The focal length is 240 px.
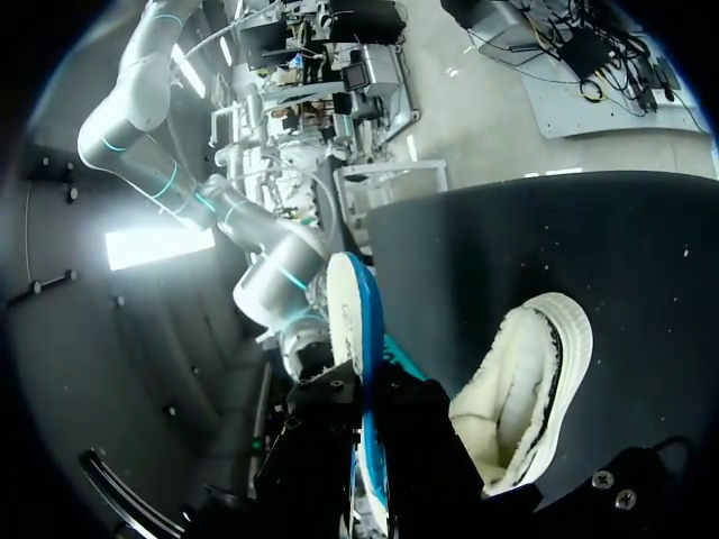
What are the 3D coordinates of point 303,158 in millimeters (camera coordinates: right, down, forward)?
(-1137, -2156, 3883)

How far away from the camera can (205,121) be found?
3.084 m

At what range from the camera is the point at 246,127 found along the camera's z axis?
1303mm

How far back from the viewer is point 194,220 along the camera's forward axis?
0.432 metres

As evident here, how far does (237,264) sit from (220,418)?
3.022m

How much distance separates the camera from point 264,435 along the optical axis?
2882 mm

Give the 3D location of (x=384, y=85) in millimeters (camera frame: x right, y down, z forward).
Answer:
(137, -1374, 1304)

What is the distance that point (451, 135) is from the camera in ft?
3.837

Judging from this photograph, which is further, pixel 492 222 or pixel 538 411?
pixel 492 222

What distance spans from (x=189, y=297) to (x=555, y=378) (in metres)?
3.797

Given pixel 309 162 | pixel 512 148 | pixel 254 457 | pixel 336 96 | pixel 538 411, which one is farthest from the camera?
pixel 309 162

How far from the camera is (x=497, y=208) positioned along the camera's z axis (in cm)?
19.9

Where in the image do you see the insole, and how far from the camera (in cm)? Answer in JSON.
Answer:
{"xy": [356, 325], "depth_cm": 10.7}

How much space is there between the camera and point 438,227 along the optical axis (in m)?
0.317

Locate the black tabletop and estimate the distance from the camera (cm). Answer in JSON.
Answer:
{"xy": [562, 236], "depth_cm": 13.3}

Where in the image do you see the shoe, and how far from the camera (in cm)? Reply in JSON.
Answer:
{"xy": [528, 382], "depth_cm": 17.7}

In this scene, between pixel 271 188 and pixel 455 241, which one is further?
pixel 271 188

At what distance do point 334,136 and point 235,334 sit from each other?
399.7 cm

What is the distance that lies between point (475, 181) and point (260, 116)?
146.7 centimetres

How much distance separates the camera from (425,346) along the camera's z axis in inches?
18.14
